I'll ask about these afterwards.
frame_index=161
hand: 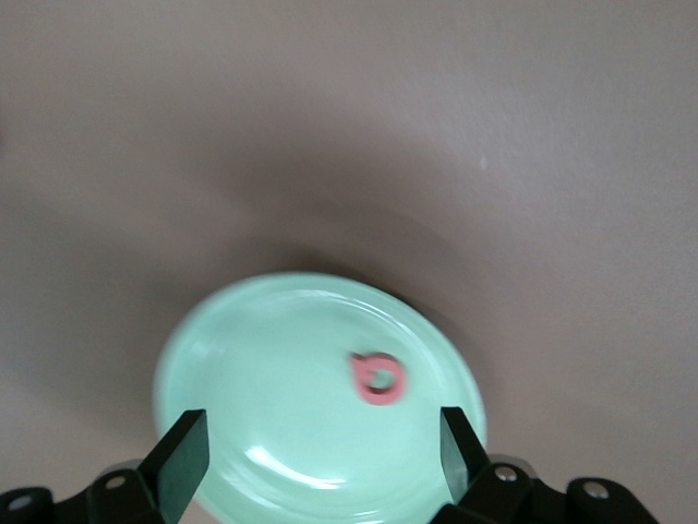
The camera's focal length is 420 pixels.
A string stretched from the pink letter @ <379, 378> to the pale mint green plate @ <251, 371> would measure 3.3 in.
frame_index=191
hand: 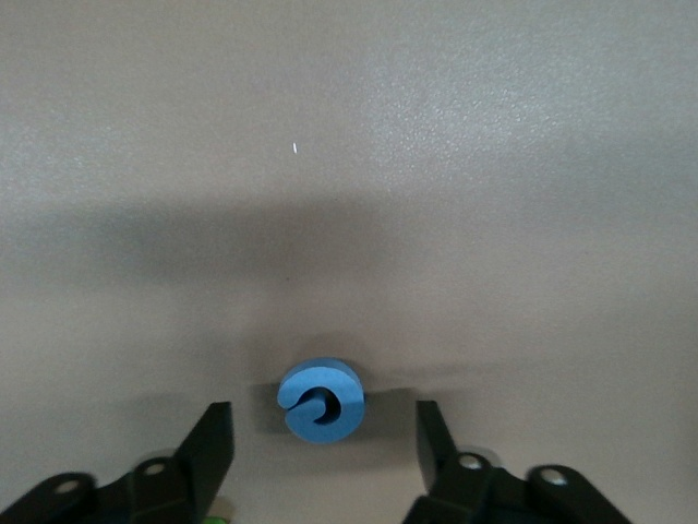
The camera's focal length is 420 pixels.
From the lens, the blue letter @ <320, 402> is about 6.1 in away.
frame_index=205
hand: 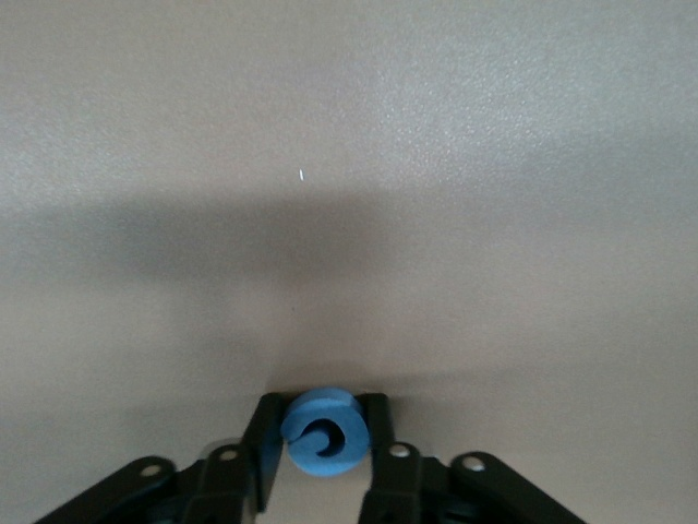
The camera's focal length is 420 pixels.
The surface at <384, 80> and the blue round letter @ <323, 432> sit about 4.7 in from each other.
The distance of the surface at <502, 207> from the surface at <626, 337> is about 2.6 in.
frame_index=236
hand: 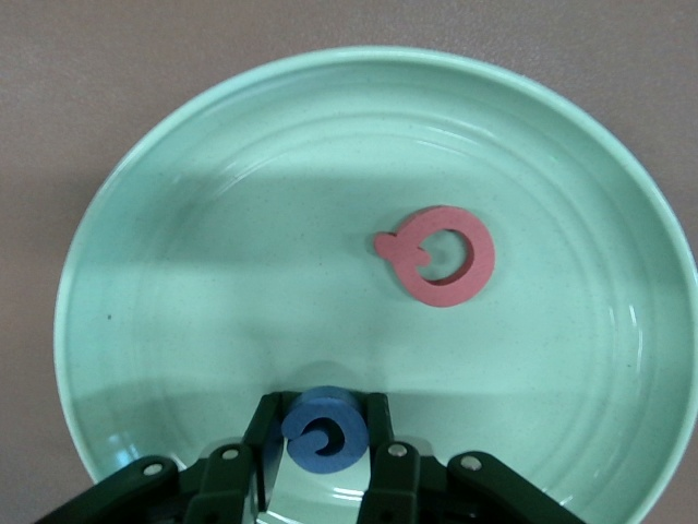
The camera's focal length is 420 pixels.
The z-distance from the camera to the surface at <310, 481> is 6.5 in.
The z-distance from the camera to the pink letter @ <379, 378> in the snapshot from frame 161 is 10.2 in.
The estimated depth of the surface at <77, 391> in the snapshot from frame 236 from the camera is 5.3 in.
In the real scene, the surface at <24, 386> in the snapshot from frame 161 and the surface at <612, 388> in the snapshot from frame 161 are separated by 15.5 in, point to point.
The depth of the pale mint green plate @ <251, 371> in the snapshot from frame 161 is 10.7 in.
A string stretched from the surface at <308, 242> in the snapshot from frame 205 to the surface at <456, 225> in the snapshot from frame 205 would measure 2.0 in.
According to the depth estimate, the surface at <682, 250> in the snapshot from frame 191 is 6.0 in from the camera.
